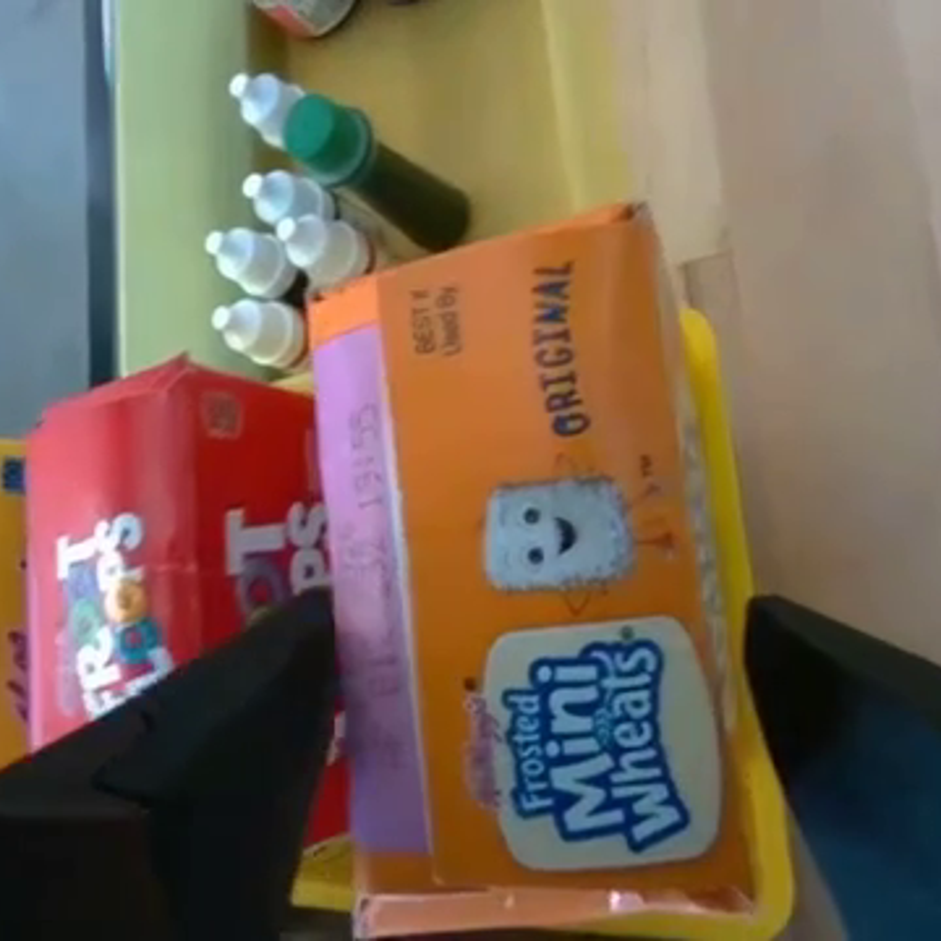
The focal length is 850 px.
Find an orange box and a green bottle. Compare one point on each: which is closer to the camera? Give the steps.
Orange box: at (526, 565), depth ≈ 8.0 cm
Green bottle: at (335, 147), depth ≈ 19.7 cm
Depths: 8.0 < 19.7
Closer to the camera: orange box
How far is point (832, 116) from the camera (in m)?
0.204
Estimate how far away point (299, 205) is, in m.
0.223
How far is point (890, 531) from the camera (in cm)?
18.9
